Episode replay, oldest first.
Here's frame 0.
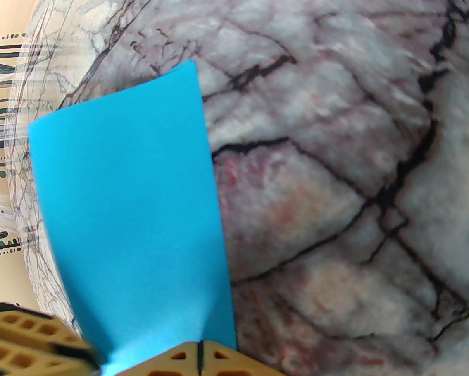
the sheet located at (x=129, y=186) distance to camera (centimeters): 8.5
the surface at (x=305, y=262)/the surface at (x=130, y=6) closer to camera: surface at (x=305, y=262)
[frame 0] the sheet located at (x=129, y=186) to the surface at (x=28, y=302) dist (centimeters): 74.1
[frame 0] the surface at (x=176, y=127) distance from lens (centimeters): 7.9
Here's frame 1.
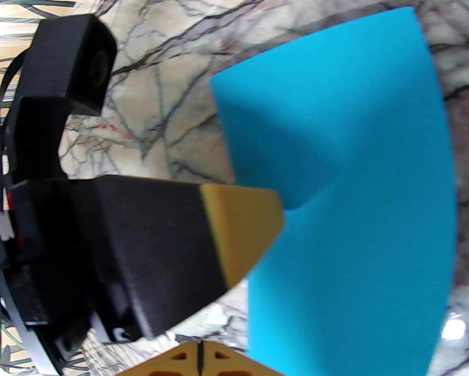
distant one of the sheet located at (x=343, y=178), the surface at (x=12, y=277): sheet located at (x=343, y=178)
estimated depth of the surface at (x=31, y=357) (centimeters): 5.7
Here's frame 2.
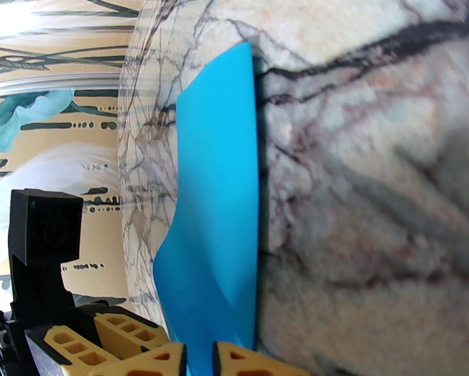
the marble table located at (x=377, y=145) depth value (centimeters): 5.2
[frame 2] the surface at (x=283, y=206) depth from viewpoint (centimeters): 8.2
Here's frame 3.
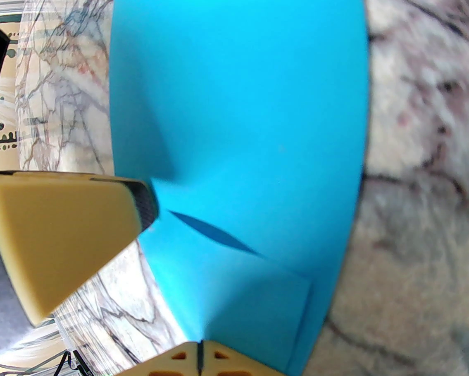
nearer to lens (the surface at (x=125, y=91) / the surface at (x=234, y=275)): surface at (x=234, y=275)
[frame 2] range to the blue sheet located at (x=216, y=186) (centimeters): 11.5
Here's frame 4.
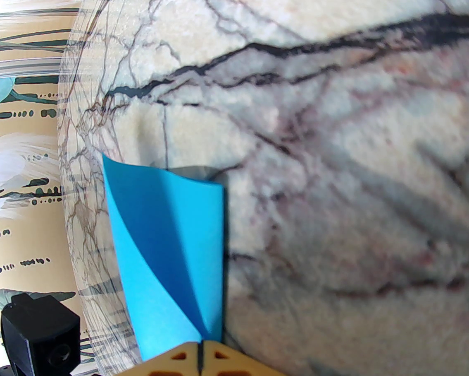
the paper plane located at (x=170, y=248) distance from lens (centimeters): 9.5
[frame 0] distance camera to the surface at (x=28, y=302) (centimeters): 53.1
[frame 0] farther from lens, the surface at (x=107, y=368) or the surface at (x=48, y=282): surface at (x=48, y=282)
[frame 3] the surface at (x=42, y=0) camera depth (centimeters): 19.2
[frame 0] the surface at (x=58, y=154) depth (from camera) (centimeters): 9.1
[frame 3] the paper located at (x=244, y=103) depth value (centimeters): 5.9
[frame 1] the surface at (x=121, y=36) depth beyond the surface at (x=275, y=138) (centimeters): 8.4
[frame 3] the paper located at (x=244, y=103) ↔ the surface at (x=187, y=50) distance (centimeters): 2.5
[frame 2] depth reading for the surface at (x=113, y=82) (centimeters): 62.6
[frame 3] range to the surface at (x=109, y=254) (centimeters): 6.2
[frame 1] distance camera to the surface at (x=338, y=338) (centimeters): 10.3
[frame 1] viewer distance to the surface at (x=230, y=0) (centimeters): 12.1
